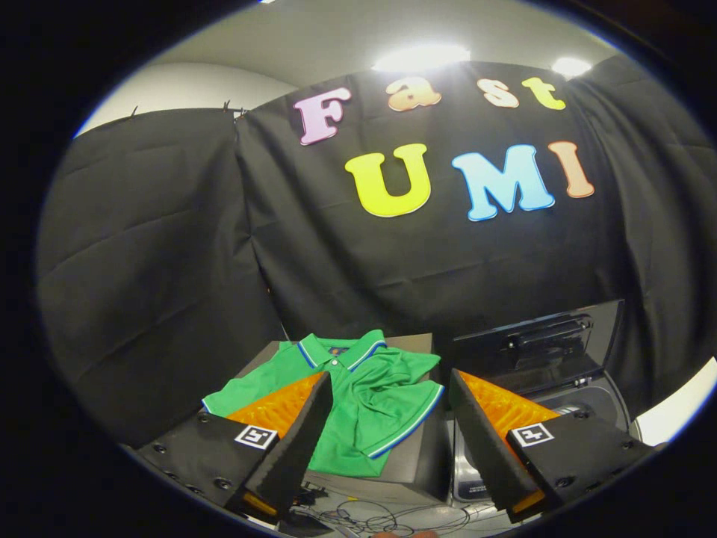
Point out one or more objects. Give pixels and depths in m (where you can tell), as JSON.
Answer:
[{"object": "green polo shirt", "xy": [359, 404], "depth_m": 0.249}, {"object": "washing machine", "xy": [602, 400]}, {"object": "booth wall", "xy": [156, 247]}]

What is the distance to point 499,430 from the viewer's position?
0.061 metres

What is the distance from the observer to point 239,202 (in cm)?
96.0

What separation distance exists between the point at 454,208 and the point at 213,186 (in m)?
1.003

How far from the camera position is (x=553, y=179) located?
0.665 m

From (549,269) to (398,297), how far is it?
639mm

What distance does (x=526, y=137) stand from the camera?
657 mm

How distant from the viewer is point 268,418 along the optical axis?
83 millimetres

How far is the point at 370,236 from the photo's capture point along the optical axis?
94.6 cm

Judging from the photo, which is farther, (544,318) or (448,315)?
(448,315)

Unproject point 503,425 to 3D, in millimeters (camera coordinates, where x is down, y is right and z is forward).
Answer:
(71, 54, 64)

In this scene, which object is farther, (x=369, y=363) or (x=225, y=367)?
(x=225, y=367)

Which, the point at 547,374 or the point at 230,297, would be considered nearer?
the point at 547,374

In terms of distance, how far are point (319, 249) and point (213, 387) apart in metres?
0.777

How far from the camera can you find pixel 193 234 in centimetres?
79.1

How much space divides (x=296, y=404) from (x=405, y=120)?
42.05 inches

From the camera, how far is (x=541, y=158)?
659mm

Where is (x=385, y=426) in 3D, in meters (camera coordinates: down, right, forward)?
(0.196, 0.021, 0.214)
